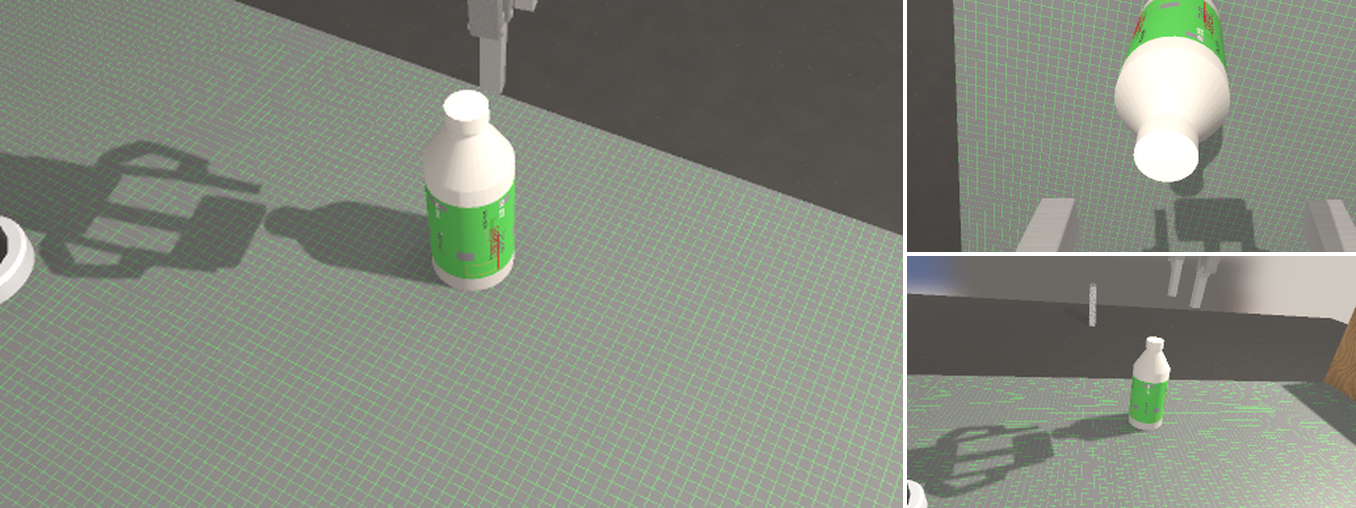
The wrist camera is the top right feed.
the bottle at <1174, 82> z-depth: 9 inches
